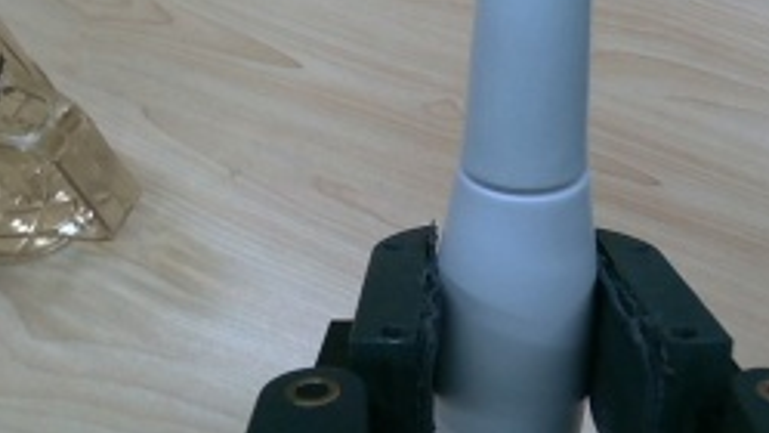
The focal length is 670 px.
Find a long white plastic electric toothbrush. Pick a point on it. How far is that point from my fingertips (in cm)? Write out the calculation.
Where the fingertips would meet: pixel (506, 280), depth ~ 11.2 cm
Long white plastic electric toothbrush: pixel (520, 227), depth ~ 8.2 cm
Ahead = object depth - fingertip depth = 8.2 - 11.2 = -3.0 cm
Right of the fingertips ~ -0.1 cm
Down from the fingertips ~ -0.8 cm
Straight-line distance = sqrt(ahead**2 + right**2 + down**2) = sqrt((-3.0)**2 + (-0.1)**2 + (-0.8)**2) = 3.1 cm
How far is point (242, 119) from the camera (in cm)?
30.9
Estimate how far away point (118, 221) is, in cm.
26.4
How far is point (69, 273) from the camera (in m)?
0.277
